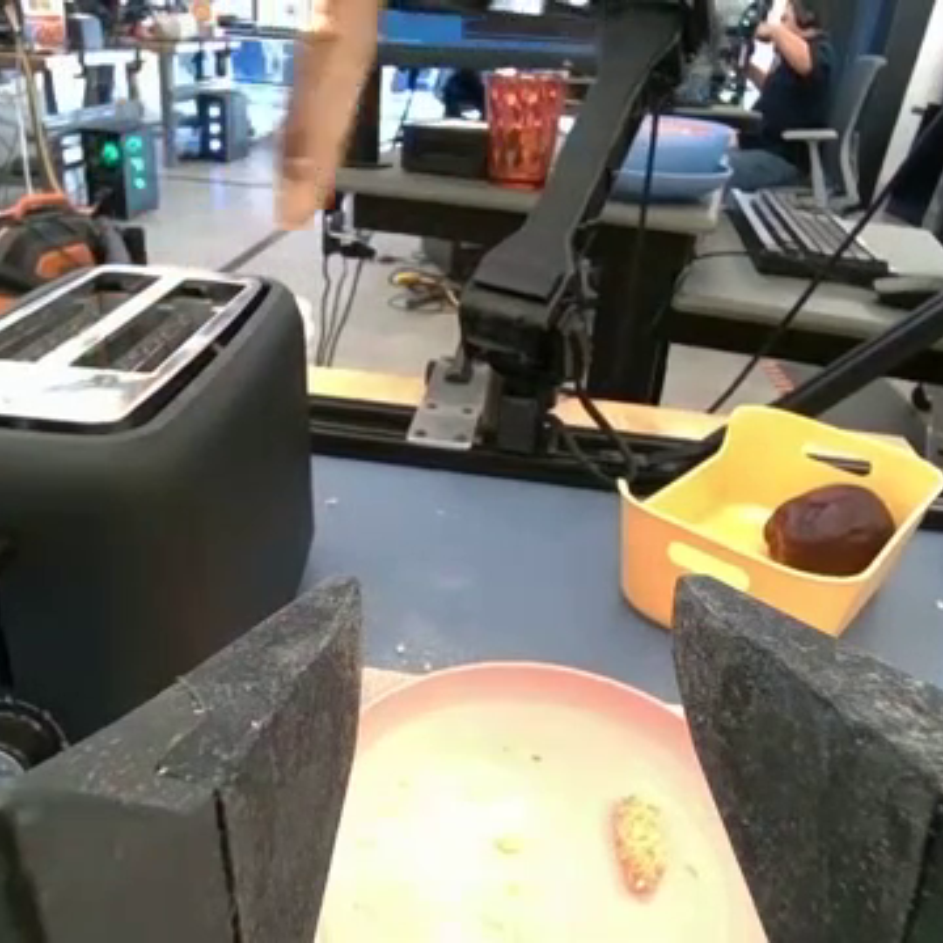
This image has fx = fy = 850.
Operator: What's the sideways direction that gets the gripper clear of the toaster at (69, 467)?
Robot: right
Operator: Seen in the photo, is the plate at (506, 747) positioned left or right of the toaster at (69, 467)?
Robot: right
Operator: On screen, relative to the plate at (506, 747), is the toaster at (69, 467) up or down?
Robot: up
